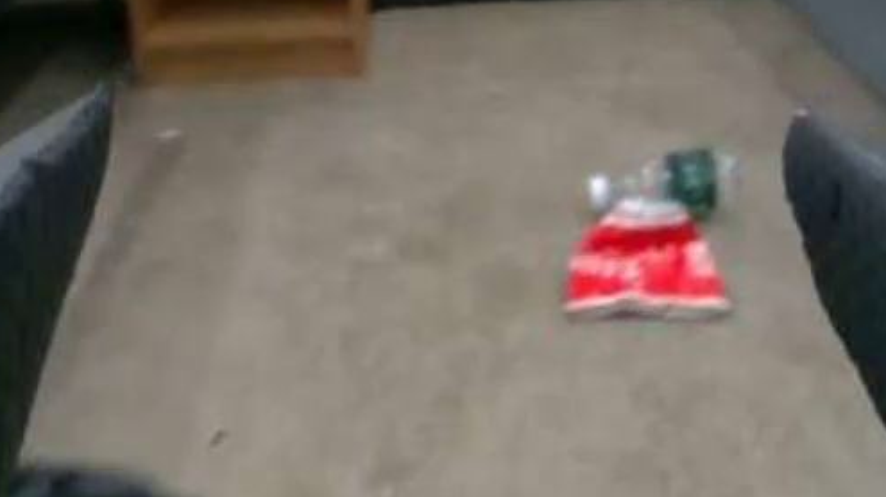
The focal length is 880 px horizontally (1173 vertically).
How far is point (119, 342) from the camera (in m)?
0.95
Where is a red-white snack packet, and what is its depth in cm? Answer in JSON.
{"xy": [641, 263], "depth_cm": 96.4}
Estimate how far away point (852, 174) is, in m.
0.12
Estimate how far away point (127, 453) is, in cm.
81.1
